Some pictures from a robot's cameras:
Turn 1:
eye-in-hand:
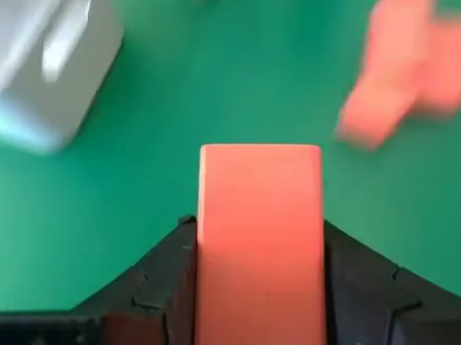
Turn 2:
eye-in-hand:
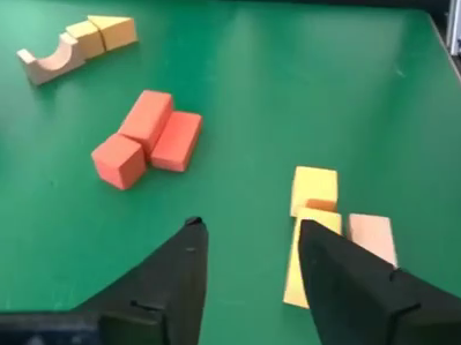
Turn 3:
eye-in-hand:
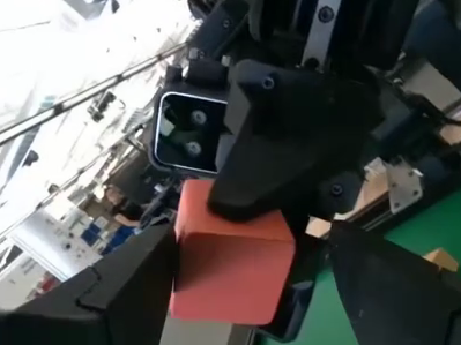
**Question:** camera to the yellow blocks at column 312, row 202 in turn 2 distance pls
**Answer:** ~27.5 cm

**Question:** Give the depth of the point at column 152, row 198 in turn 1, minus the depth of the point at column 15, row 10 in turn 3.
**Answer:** -300.2 cm

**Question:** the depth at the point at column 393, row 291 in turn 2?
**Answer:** ~6.5 cm

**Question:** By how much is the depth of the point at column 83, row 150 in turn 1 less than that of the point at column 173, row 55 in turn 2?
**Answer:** 17.0 cm

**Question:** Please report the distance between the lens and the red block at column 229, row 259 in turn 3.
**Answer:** ~10.1 cm

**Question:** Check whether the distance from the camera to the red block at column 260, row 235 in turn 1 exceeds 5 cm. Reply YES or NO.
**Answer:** YES

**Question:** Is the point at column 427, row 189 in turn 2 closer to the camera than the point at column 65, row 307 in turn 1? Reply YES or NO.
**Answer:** NO

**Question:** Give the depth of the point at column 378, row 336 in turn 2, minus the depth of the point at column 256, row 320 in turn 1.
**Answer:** -2.0 cm

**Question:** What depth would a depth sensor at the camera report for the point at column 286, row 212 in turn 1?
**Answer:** ~8.9 cm

